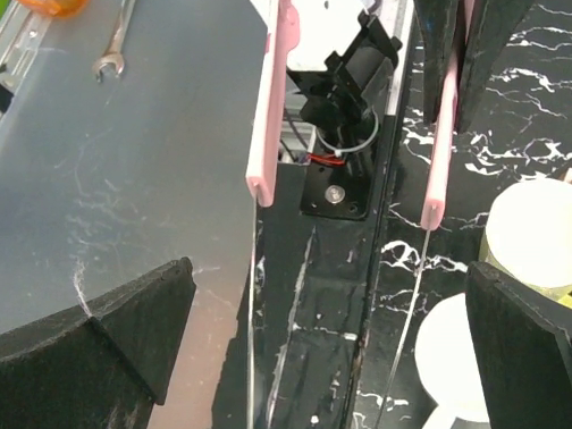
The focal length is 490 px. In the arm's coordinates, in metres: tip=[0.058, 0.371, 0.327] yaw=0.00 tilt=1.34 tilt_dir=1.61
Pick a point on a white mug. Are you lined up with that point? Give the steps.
White mug: pixel (548, 229)
Spot straight below the gripper: (390, 393)
Error right in the image ≈ 0.123 m
Error up in the image ≈ 0.093 m
Image right, in the arm's axes = (cos(yaw), sin(yaw)) = (cos(0.00), sin(0.00)) = (1.000, 0.000)
Image up, in the arm's axes = (-sin(yaw), cos(yaw)) = (0.000, 1.000)
Move = error right × image right + error up × image up = 0.123 × (1.000, 0.000) + 0.093 × (0.000, 1.000) = (0.123, 0.093) m
Goal = tip + move = (0.058, 0.371) + (0.123, 0.093) = (0.181, 0.464) m
Distance to move = √(0.123² + 0.093²) = 0.154 m
Lined up (within 0.02 m)? 0.154 ≥ 0.02, so no
